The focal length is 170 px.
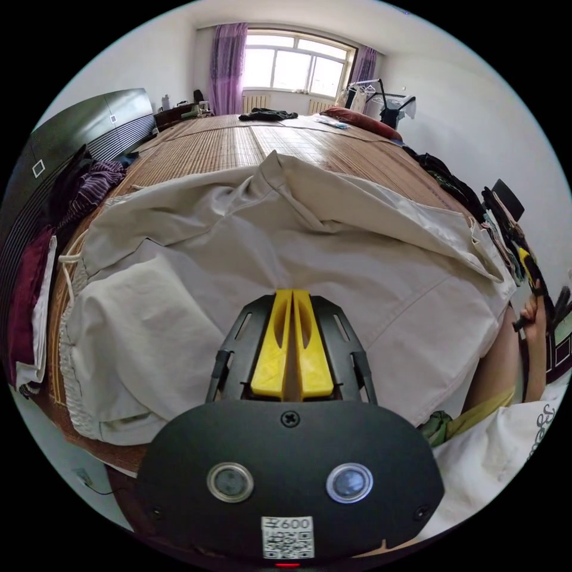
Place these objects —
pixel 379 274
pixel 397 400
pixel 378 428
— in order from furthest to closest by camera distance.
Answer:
pixel 379 274 → pixel 397 400 → pixel 378 428

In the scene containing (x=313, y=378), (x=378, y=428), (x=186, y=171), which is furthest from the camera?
(x=186, y=171)

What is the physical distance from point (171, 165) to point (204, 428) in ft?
1.984

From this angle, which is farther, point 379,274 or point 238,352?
point 379,274

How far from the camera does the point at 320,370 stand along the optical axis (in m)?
0.069

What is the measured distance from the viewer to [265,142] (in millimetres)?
448

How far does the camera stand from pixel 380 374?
16.2 centimetres

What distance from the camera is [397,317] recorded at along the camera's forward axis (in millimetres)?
195

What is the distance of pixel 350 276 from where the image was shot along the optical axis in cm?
20.9

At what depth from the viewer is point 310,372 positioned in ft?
0.225

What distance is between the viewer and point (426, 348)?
0.584 ft

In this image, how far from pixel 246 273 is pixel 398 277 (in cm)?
21.5

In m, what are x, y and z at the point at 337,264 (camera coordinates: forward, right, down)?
(0.213, 0.062, -0.035)

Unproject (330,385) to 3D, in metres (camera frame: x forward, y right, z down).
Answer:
(0.063, 0.017, 0.039)

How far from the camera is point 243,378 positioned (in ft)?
0.212

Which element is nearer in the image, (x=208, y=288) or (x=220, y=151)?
(x=208, y=288)

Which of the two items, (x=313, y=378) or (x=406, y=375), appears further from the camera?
(x=406, y=375)

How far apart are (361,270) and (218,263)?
0.185 metres

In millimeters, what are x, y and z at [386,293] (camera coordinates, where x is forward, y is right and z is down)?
(208, 133, 2)

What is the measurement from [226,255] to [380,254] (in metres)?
0.222

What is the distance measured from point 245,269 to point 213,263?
4.2 cm

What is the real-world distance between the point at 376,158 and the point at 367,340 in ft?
2.590

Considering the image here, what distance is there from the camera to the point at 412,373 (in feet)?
0.536
